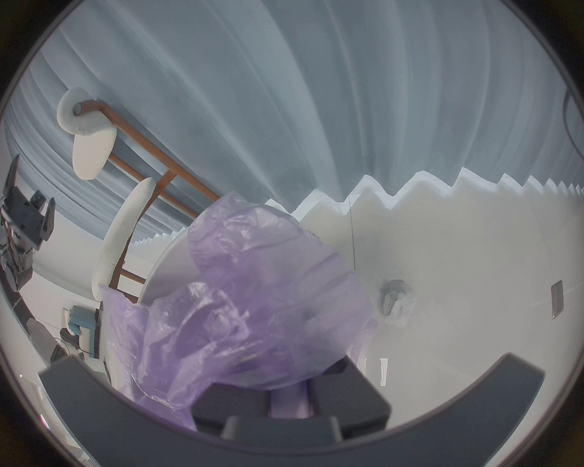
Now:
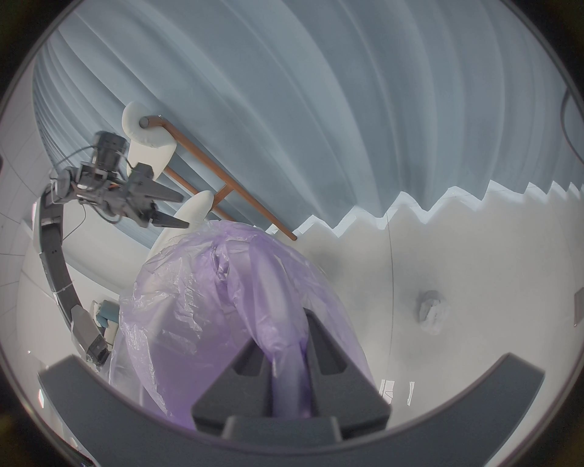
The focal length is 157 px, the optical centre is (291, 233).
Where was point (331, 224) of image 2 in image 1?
[288, 209]
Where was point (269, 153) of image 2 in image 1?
[218, 132]
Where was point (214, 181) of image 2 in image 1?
[158, 166]
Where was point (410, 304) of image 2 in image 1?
[374, 294]
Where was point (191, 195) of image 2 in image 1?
[137, 182]
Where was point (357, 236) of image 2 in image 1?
[317, 222]
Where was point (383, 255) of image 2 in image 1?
[344, 242]
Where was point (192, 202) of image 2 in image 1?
[136, 192]
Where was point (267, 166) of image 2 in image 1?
[216, 146]
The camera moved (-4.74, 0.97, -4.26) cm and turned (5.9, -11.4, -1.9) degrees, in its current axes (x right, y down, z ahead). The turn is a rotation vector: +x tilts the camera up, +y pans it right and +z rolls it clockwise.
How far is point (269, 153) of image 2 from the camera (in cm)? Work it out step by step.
In image 1: (218, 132)
Lens distortion: too large to triangulate
Depth ≈ 48.3 cm
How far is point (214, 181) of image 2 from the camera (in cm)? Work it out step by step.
In image 1: (158, 166)
Lens distortion: too large to triangulate
Depth ≈ 59.0 cm
